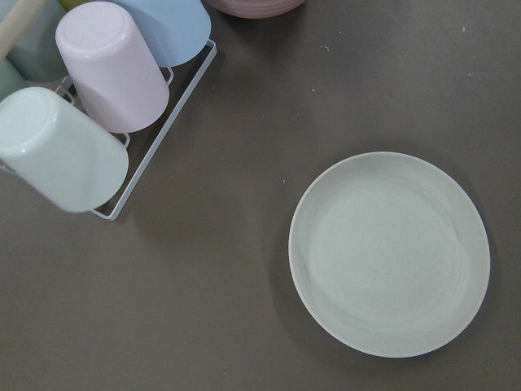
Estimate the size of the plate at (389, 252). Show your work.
Actual span ~ 20.1 cm
Edges: (389, 152), (389, 357)
Span in the image = 357 - 152 = 205 px
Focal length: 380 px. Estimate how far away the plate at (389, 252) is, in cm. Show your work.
Distance = focal length * actual span / span in the image = 380 * 20.1 / 205 = 37.3 cm
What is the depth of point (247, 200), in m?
0.407
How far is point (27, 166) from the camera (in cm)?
26.2
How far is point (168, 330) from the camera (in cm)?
38.2
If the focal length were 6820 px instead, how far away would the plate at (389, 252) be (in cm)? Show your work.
Distance = focal length * actual span / span in the image = 6820 * 20.1 / 205 = 668.7 cm
